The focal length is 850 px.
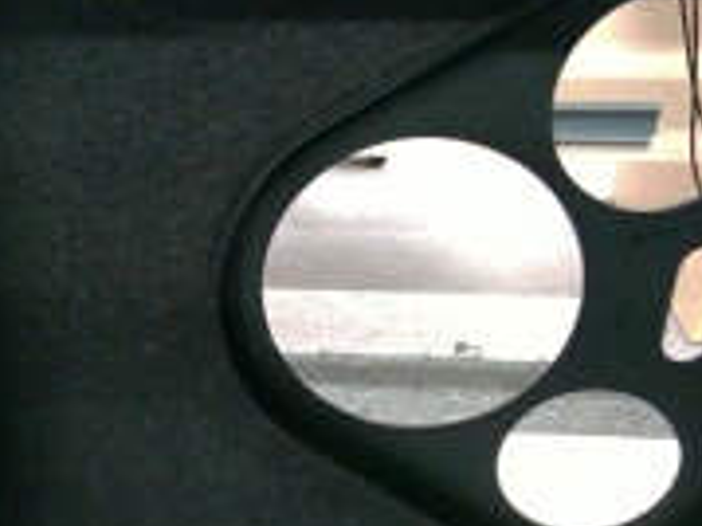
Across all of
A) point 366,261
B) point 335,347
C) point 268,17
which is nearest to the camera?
point 268,17

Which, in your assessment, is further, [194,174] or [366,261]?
[366,261]

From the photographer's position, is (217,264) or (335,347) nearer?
(217,264)

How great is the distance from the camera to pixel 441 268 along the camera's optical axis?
5.576ft

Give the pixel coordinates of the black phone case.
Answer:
[398,390]

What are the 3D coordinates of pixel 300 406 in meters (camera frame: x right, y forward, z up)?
(-0.004, 0.072, -0.012)

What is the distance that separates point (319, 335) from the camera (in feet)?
4.907

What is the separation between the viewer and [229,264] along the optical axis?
0.218 ft

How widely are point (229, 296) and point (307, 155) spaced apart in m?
0.013

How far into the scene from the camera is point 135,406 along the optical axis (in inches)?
2.76

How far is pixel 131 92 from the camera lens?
6.2 cm

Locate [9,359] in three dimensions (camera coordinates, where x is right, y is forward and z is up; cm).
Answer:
(-2.8, 6.8, -0.8)

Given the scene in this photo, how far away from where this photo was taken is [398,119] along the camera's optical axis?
6.4 cm

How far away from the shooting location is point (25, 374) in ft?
0.226

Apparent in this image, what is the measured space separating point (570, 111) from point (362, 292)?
0.526 metres

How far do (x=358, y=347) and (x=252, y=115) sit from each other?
141.6 centimetres

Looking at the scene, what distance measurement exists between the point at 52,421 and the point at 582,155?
131.5 cm

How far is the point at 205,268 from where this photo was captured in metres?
0.066
